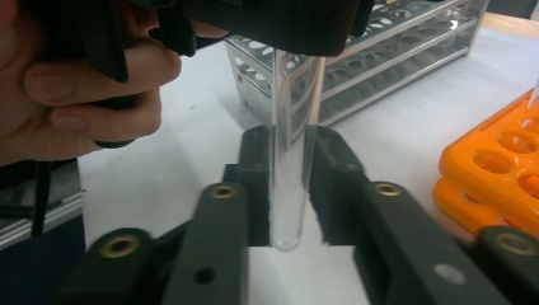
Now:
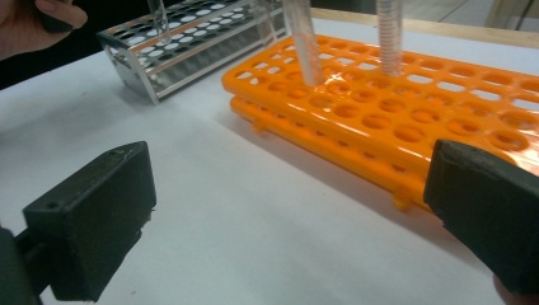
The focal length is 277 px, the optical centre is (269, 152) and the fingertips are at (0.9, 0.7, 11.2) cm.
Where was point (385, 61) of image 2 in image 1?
out of view
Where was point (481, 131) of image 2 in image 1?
out of view
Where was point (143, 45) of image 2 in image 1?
[300, 71]
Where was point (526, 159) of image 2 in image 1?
out of view
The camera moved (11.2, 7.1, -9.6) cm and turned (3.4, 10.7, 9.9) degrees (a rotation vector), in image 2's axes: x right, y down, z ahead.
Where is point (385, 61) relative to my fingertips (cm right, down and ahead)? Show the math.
Match in image 1: out of view, so can't triangulate
Depth ≈ 21.6 cm
Right of the camera = (x − centre x) × depth ÷ focal length = (385 − 269) × 21.6 ÷ 277 = 9.0 cm
Down from the camera = (y − centre y) × depth ÷ focal length = (61 − 152) × 21.6 ÷ 277 = -7.1 cm
From the fingertips = (right, down, depth) − fingertips = (9.0, -7.1, 21.6) − (0.9, 0.7, 11.2) = (8.1, -7.8, 10.4) cm
If I closed now, would that point be between the fingertips? no
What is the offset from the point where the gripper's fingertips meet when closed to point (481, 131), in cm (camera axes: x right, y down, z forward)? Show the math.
Match in image 1: out of view, so can't triangulate
Depth ≈ 16.3 cm
Right of the camera = (x − centre x) × depth ÷ focal length = (481 − 269) × 16.3 ÷ 277 = 12.5 cm
Down from the camera = (y − centre y) × depth ÷ focal length = (131 − 152) × 16.3 ÷ 277 = -1.2 cm
From the fingertips = (right, down, depth) − fingertips = (12.5, -1.2, 16.3) − (0.9, 0.7, 11.2) = (11.6, -1.9, 5.1) cm
If I closed now, would that point be between the fingertips? no
